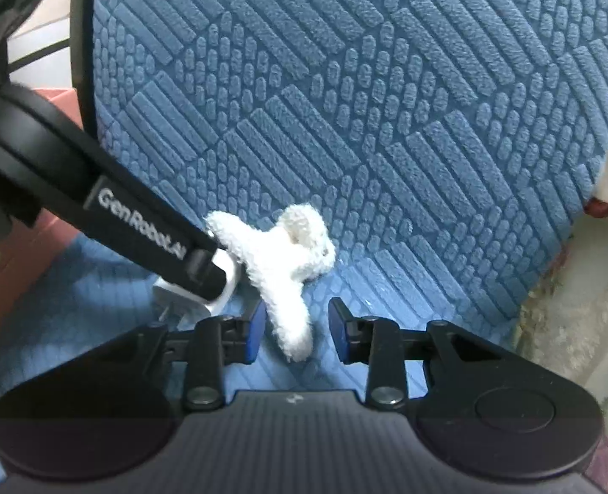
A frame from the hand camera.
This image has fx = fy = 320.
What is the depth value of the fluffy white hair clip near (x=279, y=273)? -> approximately 17.6 cm
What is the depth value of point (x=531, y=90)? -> approximately 11.4 cm
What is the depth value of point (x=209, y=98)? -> approximately 17.3 cm
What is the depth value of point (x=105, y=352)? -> approximately 6.7 cm
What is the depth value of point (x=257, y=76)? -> approximately 15.9 cm
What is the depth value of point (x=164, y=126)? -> approximately 19.0 cm
